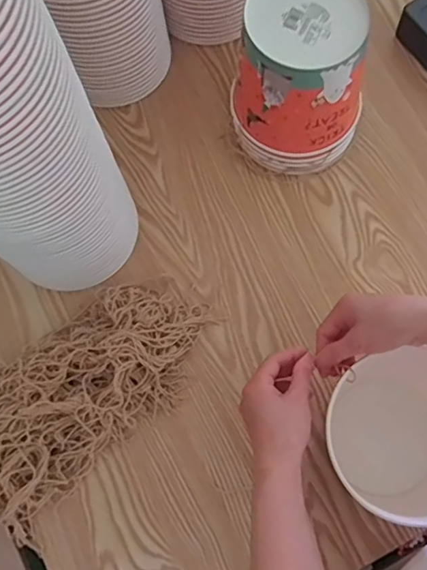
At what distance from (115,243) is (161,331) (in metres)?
0.11

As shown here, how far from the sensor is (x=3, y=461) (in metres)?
0.57

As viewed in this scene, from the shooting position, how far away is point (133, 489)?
1.936 ft

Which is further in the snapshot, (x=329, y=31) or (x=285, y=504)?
(x=329, y=31)

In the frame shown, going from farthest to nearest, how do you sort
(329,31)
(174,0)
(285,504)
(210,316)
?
1. (174,0)
2. (210,316)
3. (329,31)
4. (285,504)

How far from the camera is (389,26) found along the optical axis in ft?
2.49

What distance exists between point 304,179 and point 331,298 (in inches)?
6.50

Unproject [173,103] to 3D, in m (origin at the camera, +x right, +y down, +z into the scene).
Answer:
(-0.052, -0.243, 0.743)

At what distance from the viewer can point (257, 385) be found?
0.47 metres

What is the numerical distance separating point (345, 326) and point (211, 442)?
22.1cm

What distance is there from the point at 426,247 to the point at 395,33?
1.058 feet

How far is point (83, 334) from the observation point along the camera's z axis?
61.0cm

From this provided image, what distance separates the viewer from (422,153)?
69.7 cm

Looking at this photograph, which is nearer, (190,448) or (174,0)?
(190,448)

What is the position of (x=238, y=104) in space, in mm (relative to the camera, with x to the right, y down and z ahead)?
(32, -215, 652)

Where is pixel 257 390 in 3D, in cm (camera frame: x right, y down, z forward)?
(4.0, 9.5, 46.7)

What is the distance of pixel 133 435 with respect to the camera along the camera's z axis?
1.978 feet

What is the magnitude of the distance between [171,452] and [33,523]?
0.541ft

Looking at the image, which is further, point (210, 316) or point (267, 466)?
point (210, 316)

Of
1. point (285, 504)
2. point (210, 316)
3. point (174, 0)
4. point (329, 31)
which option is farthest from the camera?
point (174, 0)

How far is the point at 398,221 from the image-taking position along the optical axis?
0.67 metres

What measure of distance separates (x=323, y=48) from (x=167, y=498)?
1.672ft

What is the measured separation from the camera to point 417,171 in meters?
0.69
